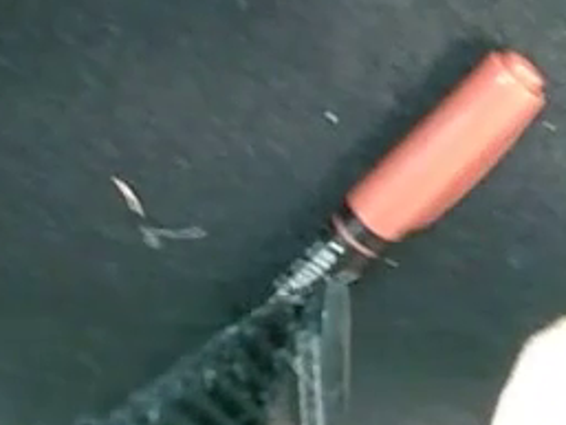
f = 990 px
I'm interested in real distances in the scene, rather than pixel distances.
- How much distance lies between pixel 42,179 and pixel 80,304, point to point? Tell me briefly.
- Looks like 3 centimetres.
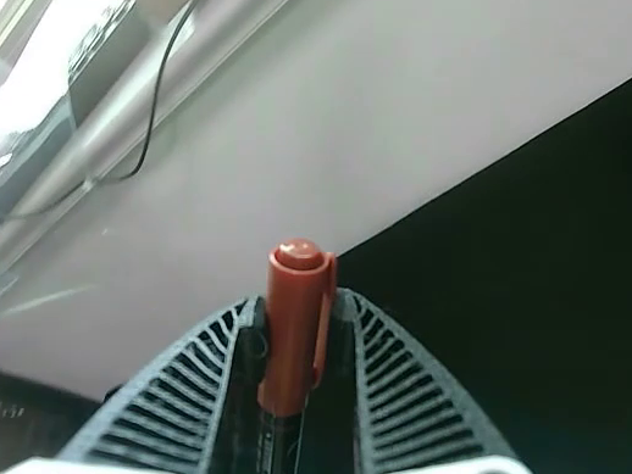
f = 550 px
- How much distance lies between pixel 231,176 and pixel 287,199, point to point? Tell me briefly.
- Looks like 6 centimetres.
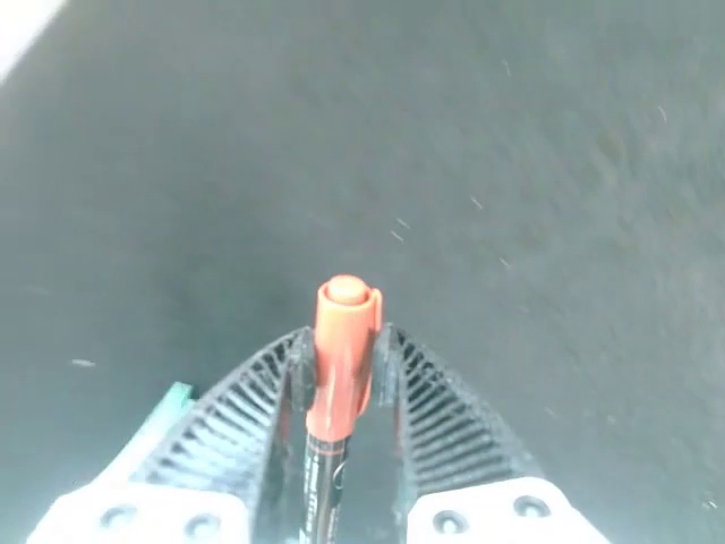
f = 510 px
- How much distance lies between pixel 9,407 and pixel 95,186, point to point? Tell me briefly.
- Looks like 19 centimetres.
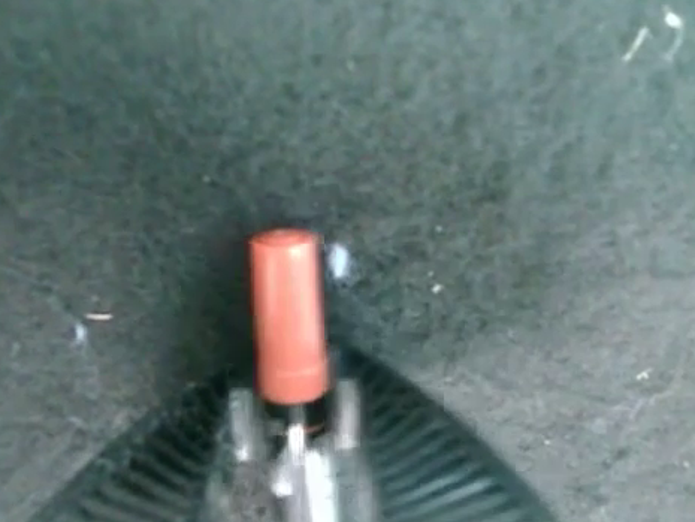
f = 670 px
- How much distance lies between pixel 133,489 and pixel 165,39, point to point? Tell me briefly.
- Looks like 7 centimetres.
